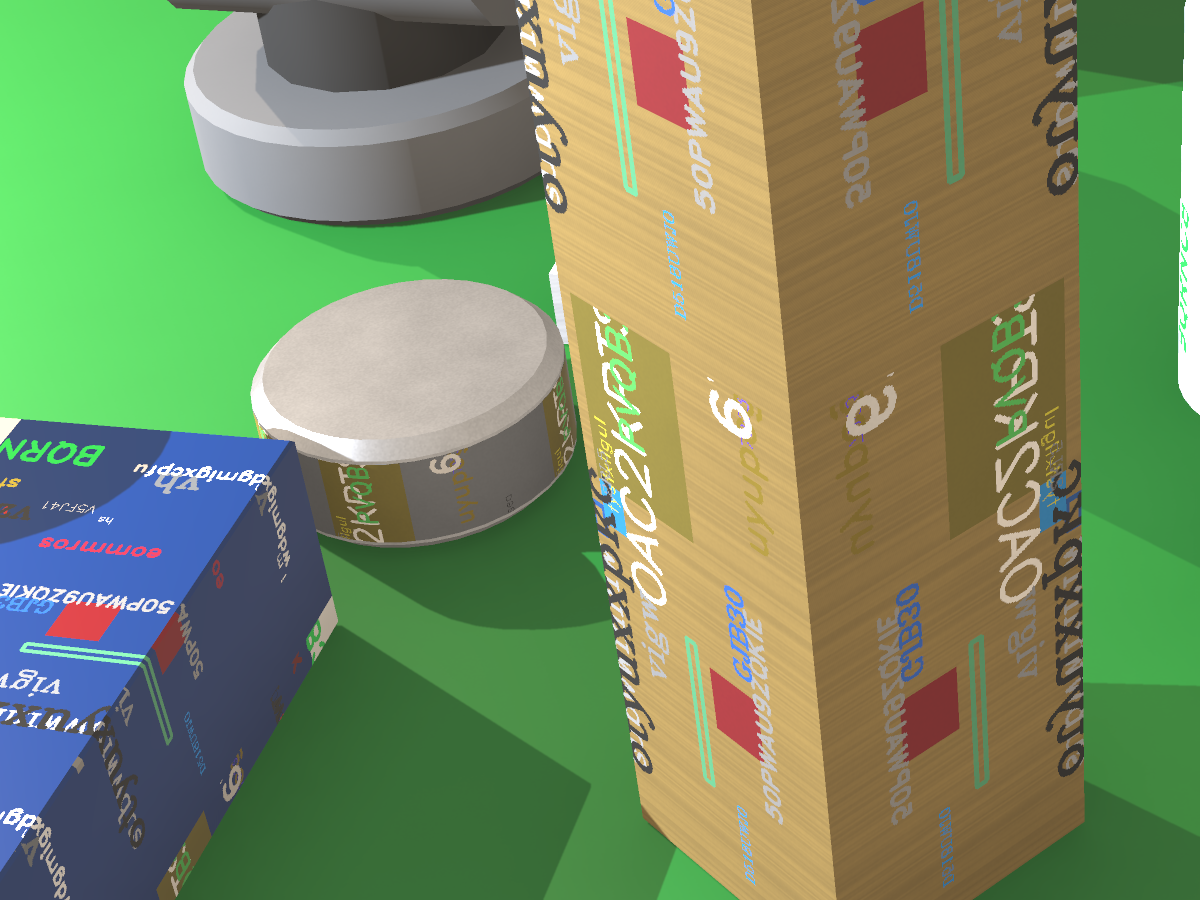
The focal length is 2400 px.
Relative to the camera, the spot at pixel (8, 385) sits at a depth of 720 mm.
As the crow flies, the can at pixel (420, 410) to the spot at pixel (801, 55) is 262 mm.
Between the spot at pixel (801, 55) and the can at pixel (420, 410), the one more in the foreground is the spot at pixel (801, 55).
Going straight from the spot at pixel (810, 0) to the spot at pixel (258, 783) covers 268 mm.
